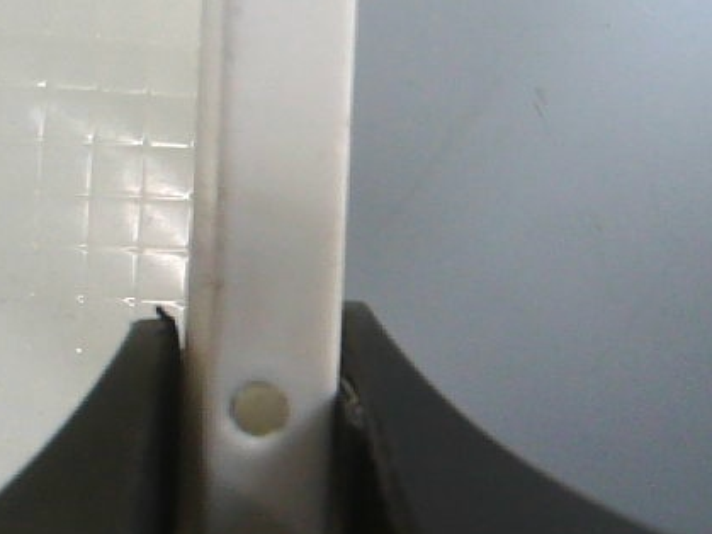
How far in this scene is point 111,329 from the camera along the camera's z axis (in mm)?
308

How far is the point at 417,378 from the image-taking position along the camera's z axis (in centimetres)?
10.3

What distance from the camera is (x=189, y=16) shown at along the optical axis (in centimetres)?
32.6

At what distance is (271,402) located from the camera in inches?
3.96

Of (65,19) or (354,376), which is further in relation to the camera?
(65,19)

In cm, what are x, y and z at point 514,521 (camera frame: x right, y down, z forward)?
(1.3, 2.1, 6.9)

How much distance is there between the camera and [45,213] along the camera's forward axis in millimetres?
299

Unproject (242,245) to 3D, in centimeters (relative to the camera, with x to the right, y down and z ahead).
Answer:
(-1.4, -0.3, 10.2)

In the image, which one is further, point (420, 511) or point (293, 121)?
point (293, 121)

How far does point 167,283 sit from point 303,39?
226 millimetres

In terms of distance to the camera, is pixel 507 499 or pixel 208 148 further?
pixel 208 148

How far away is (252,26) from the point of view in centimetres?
10.4

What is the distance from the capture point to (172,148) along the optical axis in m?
0.319

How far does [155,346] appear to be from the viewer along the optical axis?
110 mm

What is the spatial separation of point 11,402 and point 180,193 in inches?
3.79

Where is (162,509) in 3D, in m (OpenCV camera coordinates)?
(-0.020, 0.025, 0.088)

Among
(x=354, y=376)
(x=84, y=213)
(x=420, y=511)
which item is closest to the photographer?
(x=420, y=511)

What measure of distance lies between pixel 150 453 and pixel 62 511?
0.012m

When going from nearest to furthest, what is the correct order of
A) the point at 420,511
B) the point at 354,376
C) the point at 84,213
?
1. the point at 420,511
2. the point at 354,376
3. the point at 84,213

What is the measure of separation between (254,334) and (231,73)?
32 mm

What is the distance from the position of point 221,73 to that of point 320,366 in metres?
0.038

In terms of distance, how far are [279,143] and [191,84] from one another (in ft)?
0.766

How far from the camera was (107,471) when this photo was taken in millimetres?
82
